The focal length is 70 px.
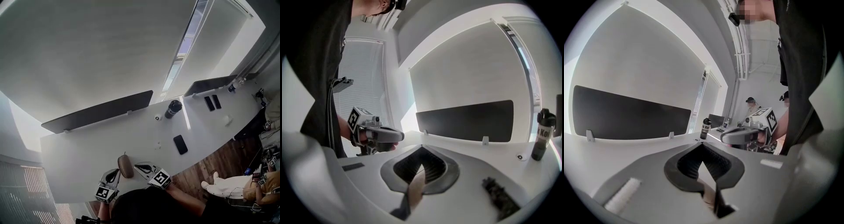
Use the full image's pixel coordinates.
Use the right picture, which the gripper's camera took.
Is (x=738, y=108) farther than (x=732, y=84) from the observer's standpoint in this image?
Yes

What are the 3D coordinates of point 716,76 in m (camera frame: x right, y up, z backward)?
(0.270, 0.701, -1.223)

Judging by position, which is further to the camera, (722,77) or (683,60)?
(722,77)

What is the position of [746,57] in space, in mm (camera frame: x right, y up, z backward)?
(1257, 1551, -1381)

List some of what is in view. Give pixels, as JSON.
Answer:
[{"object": "case", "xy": [706, 194]}]

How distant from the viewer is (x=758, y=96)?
7.720ft

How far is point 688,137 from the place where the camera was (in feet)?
1.93

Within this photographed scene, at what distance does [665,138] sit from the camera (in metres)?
0.44

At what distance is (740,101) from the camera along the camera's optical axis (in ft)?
8.87

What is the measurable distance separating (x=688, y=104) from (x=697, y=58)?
2.211 feet

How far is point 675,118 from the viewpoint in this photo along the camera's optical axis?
1.563ft

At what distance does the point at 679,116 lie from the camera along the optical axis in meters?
0.50

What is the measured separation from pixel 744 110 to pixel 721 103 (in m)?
1.60

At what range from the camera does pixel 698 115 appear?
1.12 meters

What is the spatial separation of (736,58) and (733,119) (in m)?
2.35

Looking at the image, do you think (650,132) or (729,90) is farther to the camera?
(729,90)

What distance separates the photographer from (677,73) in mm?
601

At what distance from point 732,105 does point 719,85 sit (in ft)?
4.55
